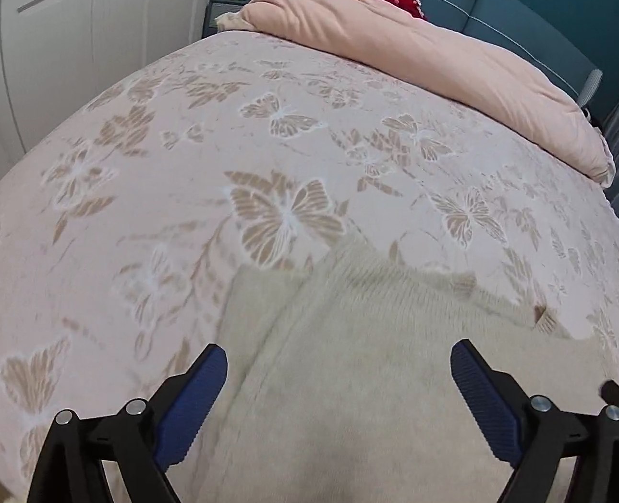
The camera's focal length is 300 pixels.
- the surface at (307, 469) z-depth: 16.5 centimeters
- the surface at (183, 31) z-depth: 116.2 centimeters
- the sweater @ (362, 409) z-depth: 19.7 centimeters
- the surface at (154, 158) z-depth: 30.5 centimeters
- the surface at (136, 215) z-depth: 25.5 centimeters
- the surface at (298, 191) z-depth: 33.1 centimeters
